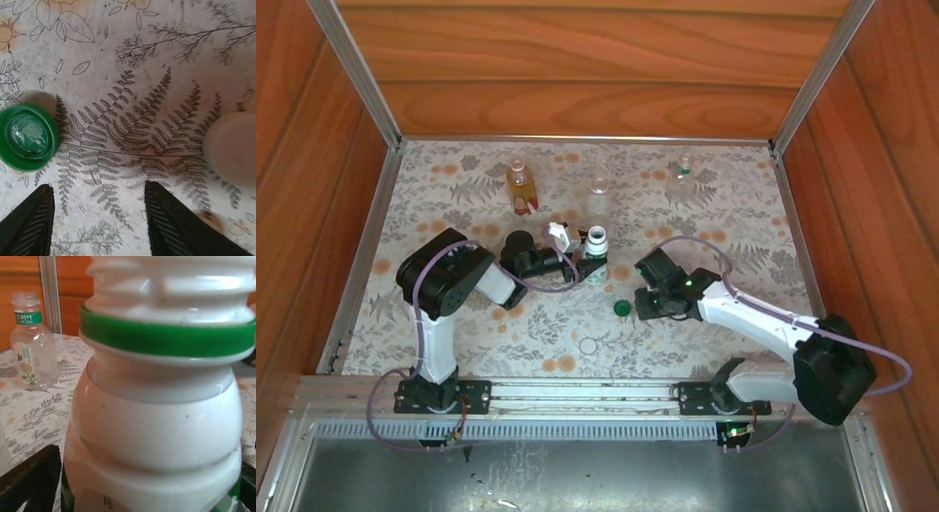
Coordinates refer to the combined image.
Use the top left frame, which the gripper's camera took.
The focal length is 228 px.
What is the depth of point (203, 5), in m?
0.120
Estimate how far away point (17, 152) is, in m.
0.143
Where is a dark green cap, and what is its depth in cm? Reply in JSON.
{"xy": [26, 137], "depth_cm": 14.3}
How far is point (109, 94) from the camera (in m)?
0.134
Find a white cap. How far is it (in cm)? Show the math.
Position in the image: (245, 148)
Opposite edges: (241, 111), (241, 185)
Span in pixels = 185 − 111 = 74 px
True span ≈ 3.9 cm
Distance from the camera = focal length × true span / span in pixels = 228 × 3.9 / 74 = 12.0 cm
